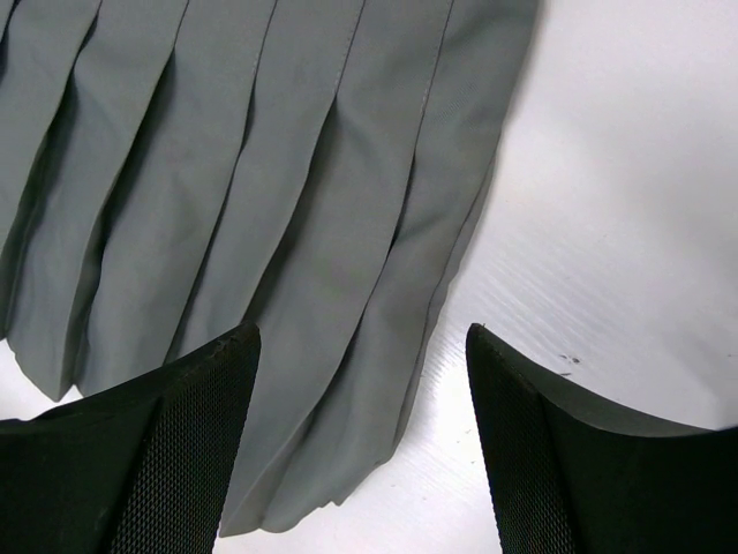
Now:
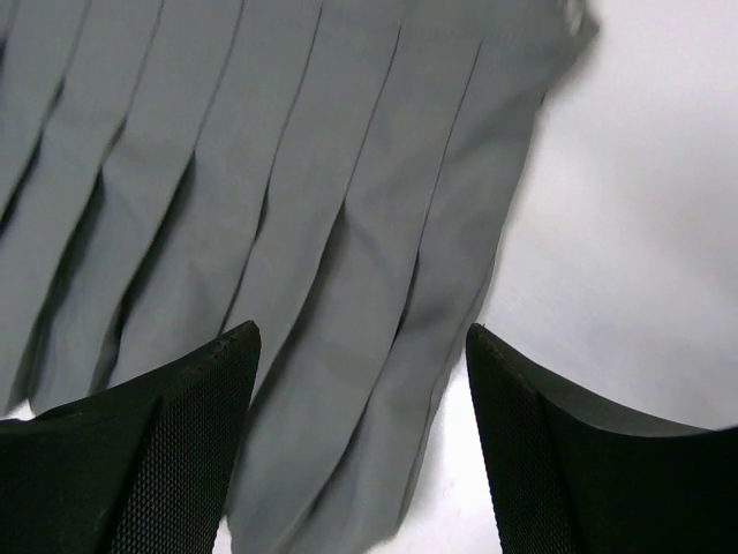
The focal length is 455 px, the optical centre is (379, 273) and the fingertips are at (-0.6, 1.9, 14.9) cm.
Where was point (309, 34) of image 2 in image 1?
out of view
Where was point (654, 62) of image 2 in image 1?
out of view
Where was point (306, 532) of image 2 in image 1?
[300, 454]
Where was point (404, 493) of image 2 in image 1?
[401, 410]
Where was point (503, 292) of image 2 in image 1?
[504, 194]
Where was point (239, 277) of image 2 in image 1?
[225, 190]
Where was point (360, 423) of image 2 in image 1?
[356, 338]
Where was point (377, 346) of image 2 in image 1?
[371, 258]
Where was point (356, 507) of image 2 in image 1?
[352, 425]
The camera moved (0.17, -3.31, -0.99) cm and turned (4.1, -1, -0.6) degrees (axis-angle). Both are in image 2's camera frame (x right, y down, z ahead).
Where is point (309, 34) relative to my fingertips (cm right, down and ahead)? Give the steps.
Same point in image 1: out of view, so can't triangulate
Depth ~ 22.5 cm
Right of the camera ~ -3.5 cm
Down from the camera ~ -12.0 cm
From the fingertips = (right, down, depth) - fingertips = (-3.5, -12.0, 22.5) - (-0.6, 1.9, 14.9) = (-2.9, -13.9, 7.6) cm
Would closing now pinch that exact spot? no
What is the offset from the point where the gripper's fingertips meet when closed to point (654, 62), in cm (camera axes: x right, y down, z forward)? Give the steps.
Same point in image 1: out of view, so can't triangulate
Depth ~ 19.2 cm
Right of the camera ~ 11.8 cm
Down from the camera ~ -9.0 cm
From the fingertips = (right, down, depth) - fingertips = (11.8, -9.0, 19.2) - (-0.6, 1.9, 14.9) = (12.4, -10.9, 4.3) cm
Would closing now pinch that exact spot? no
